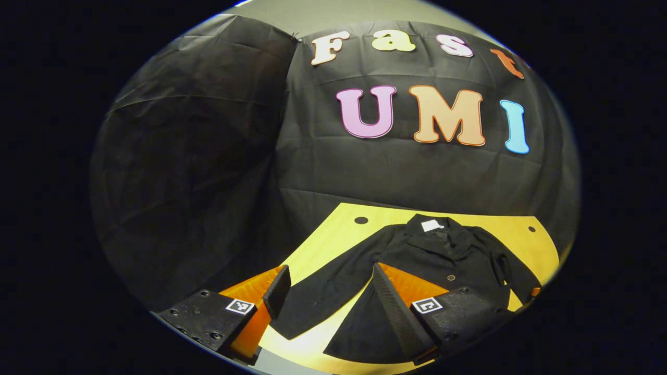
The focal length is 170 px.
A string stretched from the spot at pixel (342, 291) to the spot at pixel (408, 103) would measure eighty-two centimetres.
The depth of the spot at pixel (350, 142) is eighty-two centimetres.
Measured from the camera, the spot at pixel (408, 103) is sixty centimetres away.
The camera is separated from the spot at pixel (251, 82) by fifty-seven centimetres.
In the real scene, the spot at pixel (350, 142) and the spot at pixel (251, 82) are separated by sixty-four centimetres, point to point.
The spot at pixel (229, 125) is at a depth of fifty-five centimetres.
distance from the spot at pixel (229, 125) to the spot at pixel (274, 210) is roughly sixty centimetres
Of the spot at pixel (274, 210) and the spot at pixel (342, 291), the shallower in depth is the spot at pixel (342, 291).
